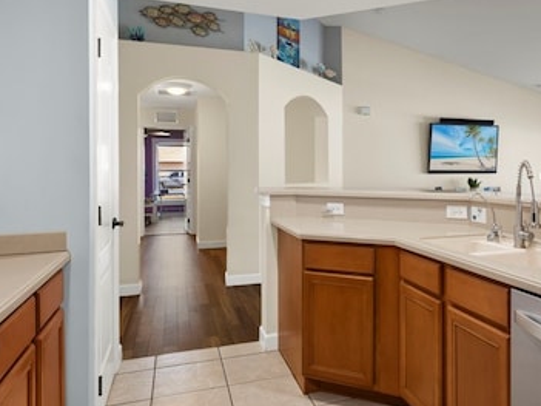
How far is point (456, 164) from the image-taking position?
695 centimetres

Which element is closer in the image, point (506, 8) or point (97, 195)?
point (97, 195)

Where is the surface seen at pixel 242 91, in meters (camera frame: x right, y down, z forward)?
(-0.27, -1.22, 4.76)

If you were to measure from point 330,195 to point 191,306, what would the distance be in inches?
78.7

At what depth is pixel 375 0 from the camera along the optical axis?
280 centimetres

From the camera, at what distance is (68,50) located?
1.98 m

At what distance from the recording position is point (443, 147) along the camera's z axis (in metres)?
6.84

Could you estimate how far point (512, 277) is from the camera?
4.47 feet

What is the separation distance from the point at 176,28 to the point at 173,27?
1.4 inches

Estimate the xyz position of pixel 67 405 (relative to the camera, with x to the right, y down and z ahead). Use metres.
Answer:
(-0.83, 0.84, 2.10)

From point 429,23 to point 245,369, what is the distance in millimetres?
4900

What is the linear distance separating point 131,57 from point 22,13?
9.00 ft

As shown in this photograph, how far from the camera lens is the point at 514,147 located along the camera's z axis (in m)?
7.34

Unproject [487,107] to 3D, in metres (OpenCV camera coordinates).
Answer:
(3.89, -1.71, 7.14)

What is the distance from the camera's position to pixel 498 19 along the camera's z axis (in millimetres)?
4847

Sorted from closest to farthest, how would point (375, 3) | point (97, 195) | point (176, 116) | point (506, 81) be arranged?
point (97, 195), point (375, 3), point (506, 81), point (176, 116)

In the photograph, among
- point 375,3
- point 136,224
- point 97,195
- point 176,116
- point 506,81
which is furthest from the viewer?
point 176,116

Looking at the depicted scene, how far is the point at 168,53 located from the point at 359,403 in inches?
149

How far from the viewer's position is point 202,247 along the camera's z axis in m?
7.31

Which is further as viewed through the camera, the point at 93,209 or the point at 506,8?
the point at 506,8

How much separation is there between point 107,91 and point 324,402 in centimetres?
213

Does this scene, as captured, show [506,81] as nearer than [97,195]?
No

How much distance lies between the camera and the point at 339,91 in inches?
243
